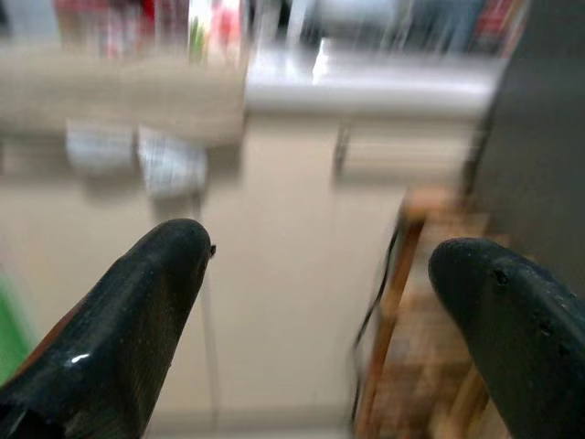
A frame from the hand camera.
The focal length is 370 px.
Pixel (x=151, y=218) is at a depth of 505 mm.
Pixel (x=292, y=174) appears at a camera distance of 490 mm.
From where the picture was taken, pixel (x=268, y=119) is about 449 mm away.
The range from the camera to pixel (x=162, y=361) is 77 mm.
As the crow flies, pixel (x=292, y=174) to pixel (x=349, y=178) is 79 mm.
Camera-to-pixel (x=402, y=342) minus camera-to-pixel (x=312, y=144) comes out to 200 mm.
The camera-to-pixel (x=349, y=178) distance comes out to 500 mm.
